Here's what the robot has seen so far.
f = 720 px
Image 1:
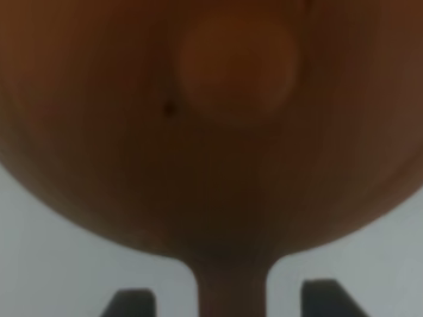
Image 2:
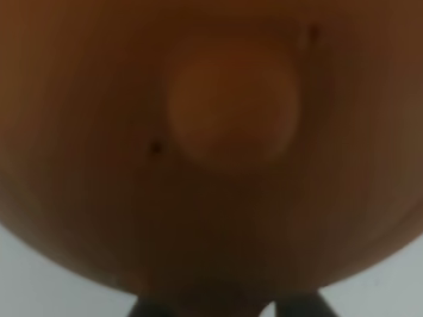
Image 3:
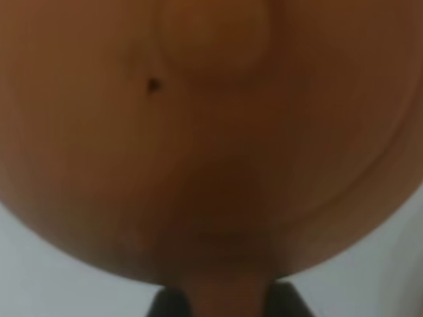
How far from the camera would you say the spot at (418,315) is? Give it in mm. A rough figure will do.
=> around 258 millimeters
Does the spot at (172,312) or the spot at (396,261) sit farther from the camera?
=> the spot at (396,261)
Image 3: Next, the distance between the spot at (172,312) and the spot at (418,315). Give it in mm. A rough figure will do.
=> around 175 millimeters
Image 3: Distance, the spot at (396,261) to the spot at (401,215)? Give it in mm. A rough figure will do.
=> around 17 millimeters
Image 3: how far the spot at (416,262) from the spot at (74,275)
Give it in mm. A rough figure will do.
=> around 118 millimeters
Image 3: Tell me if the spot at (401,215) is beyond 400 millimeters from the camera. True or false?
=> false
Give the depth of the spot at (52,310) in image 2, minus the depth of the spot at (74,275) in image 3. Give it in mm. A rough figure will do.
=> -68 millimeters
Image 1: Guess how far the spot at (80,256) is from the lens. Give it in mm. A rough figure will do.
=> around 169 millimeters
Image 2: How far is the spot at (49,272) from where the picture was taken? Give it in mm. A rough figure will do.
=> around 160 millimeters
